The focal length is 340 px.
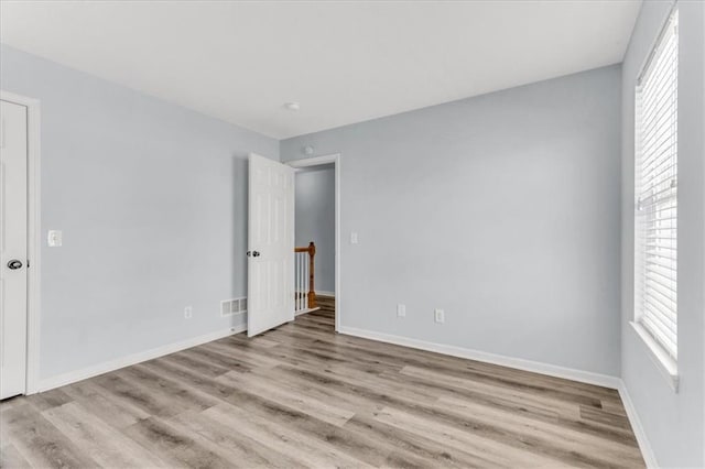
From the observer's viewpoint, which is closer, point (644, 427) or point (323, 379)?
point (644, 427)

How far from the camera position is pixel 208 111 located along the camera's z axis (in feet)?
12.0

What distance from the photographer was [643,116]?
206 centimetres

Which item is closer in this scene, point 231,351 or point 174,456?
point 174,456

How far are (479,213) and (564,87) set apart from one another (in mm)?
1218

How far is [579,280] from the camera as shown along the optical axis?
2.72 metres

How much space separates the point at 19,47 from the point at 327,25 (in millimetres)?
2231

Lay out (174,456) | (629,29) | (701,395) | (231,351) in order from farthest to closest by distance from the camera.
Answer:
(231,351), (629,29), (174,456), (701,395)

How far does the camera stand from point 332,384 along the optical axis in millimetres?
2654

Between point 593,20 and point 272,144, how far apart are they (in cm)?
360

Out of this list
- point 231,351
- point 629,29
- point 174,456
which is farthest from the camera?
point 231,351

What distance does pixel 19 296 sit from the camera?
2.45 m

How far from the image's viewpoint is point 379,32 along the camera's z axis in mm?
2232

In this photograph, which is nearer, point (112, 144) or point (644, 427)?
point (644, 427)

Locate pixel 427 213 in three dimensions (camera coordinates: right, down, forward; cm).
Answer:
(78, -22, 349)

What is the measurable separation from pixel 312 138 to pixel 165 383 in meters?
3.11

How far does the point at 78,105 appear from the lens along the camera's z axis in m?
2.74

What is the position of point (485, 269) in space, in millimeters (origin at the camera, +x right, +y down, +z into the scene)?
(1237, 323, 3162)

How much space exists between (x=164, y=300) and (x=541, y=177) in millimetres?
3664

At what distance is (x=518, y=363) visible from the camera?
297cm

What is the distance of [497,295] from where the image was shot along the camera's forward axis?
122 inches

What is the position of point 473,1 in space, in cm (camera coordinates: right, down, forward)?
(69, -133, 194)

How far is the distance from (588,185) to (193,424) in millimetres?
3307
